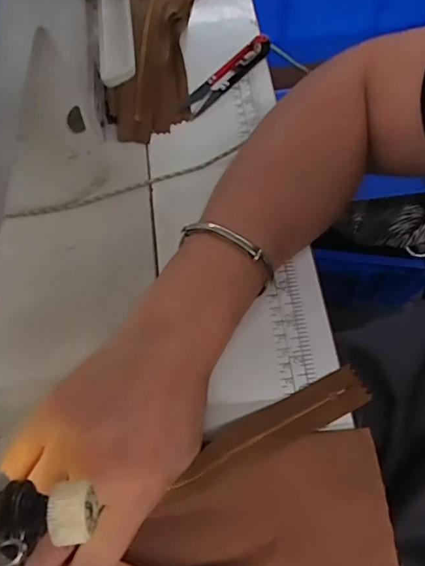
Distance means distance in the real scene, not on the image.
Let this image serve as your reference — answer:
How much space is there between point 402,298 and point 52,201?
710 millimetres

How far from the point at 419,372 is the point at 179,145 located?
31.7cm

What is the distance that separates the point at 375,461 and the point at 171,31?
368 mm

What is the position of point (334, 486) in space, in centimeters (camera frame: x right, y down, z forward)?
(7.0, 11.7, 26.0)

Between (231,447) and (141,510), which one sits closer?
(141,510)

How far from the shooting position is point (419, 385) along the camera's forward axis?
1.500 feet

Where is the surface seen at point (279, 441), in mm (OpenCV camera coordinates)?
(41, 96, 278)

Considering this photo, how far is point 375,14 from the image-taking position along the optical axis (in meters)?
0.837

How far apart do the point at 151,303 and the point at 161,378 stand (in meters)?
0.043

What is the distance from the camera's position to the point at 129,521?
0.216 m

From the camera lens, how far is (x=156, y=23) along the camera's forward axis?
1.364 ft

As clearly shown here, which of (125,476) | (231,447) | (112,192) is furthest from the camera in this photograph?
(112,192)

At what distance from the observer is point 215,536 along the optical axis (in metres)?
0.252

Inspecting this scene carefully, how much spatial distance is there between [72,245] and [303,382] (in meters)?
0.187

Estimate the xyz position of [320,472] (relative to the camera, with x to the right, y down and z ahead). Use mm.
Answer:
(63, 111, 265)

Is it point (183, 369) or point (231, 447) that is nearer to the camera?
point (183, 369)

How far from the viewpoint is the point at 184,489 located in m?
0.264

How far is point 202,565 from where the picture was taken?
0.810ft

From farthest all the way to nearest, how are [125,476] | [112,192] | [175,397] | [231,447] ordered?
[112,192] → [231,447] → [175,397] → [125,476]

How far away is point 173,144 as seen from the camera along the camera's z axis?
1.264ft

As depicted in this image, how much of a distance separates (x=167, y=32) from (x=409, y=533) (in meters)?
0.458

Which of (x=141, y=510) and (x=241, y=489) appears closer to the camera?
(x=141, y=510)

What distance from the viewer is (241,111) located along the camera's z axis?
0.395m
